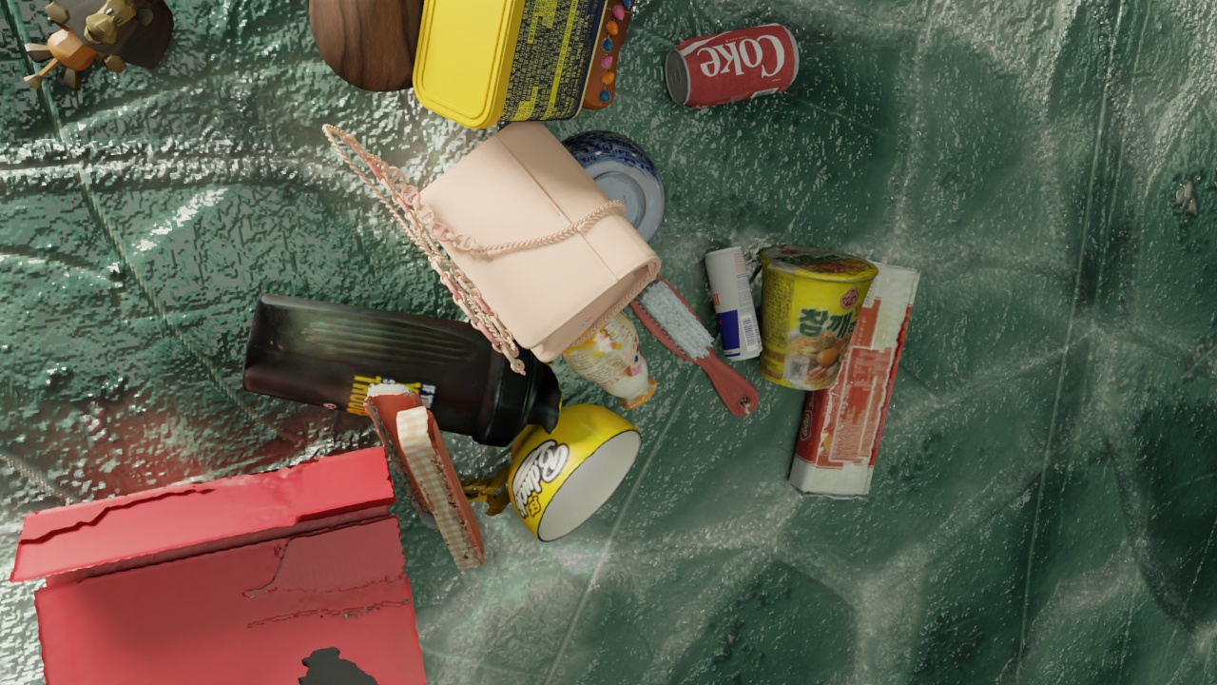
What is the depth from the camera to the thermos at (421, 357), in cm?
64.7
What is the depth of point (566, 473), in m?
0.671
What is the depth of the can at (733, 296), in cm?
74.1
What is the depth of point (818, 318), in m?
0.699
